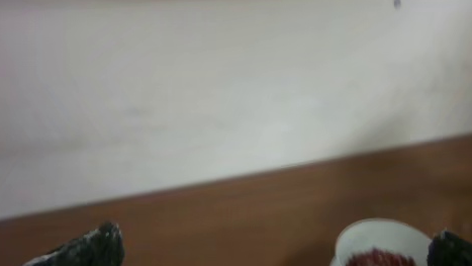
The range from the camera to the bowl seen at column 385, row 235 is 42 cm.
The off-center distance of the bowl seen at column 385, row 235 from the gripper centerline is 13 cm right.
